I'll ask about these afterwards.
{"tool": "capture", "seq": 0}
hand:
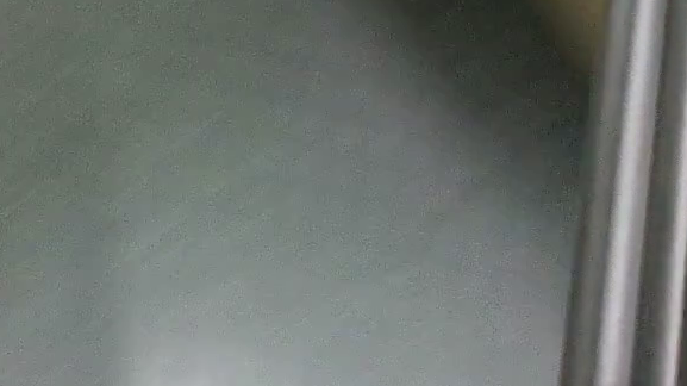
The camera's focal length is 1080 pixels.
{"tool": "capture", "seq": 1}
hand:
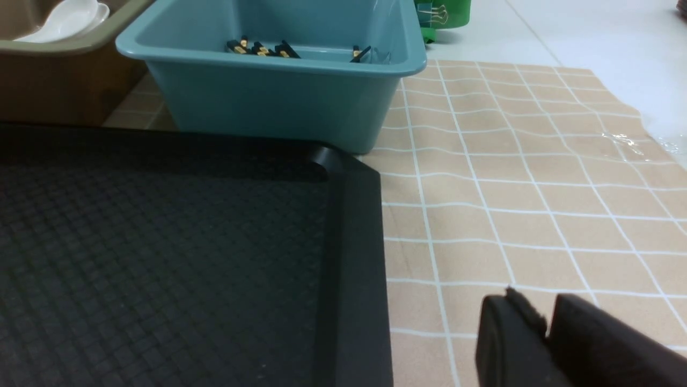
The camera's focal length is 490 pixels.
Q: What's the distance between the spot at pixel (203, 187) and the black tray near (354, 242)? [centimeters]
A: 14.6
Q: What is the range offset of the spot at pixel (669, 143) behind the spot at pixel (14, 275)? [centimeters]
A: 22.1
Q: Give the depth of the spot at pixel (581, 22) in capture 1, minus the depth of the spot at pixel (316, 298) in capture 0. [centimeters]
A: 59.2
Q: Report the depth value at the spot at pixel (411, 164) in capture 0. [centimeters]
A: 30.7
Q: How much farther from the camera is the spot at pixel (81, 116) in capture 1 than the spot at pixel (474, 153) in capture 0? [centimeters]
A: 10.5
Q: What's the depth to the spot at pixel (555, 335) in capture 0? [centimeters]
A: 30.9
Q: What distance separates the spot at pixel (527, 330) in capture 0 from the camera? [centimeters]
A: 30.6
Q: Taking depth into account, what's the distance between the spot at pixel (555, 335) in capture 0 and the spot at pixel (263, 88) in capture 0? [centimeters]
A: 10.6
